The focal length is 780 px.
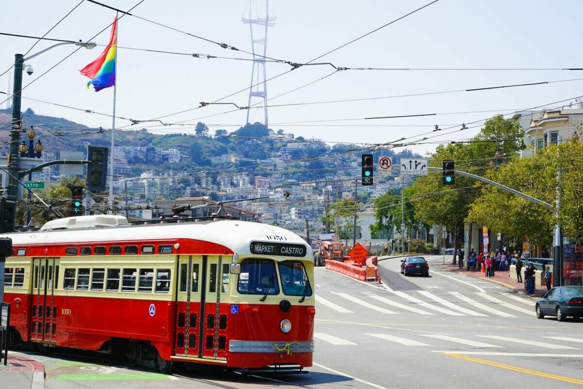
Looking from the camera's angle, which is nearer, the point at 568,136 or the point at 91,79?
the point at 91,79

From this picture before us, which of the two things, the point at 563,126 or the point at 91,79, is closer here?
the point at 91,79

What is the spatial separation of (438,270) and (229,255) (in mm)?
51815

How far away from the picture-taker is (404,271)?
5762 cm

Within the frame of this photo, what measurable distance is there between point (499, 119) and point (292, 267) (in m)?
54.5

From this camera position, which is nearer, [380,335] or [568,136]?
[380,335]

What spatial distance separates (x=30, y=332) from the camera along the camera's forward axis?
2014 cm

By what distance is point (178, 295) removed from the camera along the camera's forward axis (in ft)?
51.3

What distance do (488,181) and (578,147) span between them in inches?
271

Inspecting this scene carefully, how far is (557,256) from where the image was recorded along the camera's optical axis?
4009 cm

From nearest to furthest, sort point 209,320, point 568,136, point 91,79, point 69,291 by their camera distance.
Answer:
1. point 209,320
2. point 69,291
3. point 91,79
4. point 568,136

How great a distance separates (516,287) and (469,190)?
1911 centimetres

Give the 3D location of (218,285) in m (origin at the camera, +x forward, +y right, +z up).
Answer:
(14.98, -1.40, -1.74)

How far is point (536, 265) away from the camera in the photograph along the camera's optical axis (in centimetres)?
5194

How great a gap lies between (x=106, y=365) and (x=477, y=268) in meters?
51.6

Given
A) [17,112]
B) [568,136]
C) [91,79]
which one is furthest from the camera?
[568,136]

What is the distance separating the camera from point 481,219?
52156 millimetres

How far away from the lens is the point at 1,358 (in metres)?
15.9

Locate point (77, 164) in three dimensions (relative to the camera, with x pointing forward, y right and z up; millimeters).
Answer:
(26156, -7188, 1003)

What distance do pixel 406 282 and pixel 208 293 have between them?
38.9m

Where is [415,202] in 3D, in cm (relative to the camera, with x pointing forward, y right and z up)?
(7988, 1268, -82)

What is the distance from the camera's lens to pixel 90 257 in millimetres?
18312

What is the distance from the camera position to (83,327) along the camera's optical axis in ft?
59.3
